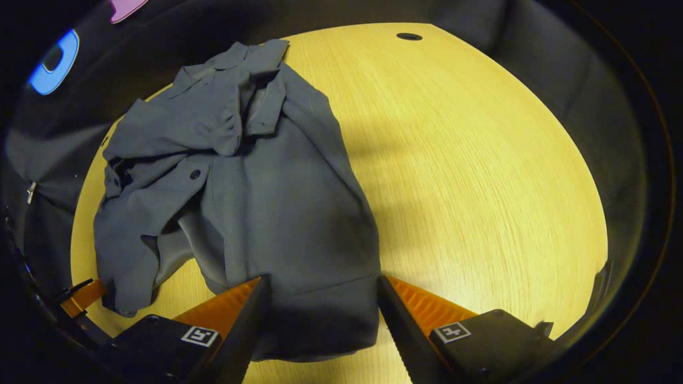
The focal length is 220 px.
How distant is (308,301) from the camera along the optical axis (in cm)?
12.9

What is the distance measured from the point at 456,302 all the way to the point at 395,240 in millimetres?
73

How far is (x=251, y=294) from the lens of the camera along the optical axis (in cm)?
11.0

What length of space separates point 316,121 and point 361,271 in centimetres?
15.4

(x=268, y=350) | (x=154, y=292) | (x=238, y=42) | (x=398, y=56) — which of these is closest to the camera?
(x=268, y=350)

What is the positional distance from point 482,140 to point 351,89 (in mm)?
165

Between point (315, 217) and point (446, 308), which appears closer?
point (446, 308)

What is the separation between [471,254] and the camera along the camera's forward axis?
0.135 meters

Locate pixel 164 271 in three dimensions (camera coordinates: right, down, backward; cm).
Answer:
(-17.3, 9.2, -14.9)

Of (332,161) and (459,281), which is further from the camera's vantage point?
(332,161)

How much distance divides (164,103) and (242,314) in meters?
0.513

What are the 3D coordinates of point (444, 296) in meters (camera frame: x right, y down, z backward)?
(0.075, 0.082, -0.125)

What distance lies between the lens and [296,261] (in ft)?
0.468

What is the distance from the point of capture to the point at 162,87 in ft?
1.326

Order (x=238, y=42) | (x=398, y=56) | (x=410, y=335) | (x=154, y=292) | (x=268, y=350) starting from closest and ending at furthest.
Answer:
(x=410, y=335) → (x=268, y=350) → (x=154, y=292) → (x=398, y=56) → (x=238, y=42)

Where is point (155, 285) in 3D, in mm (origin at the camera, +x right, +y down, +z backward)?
(-191, 115, -143)

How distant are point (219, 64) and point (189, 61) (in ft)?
0.443

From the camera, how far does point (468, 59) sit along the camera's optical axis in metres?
0.257

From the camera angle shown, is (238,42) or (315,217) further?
(238,42)

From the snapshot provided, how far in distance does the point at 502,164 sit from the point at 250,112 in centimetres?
27.5

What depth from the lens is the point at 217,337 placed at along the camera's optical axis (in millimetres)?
58

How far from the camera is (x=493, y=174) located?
16.1 cm

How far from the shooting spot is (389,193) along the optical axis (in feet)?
0.553
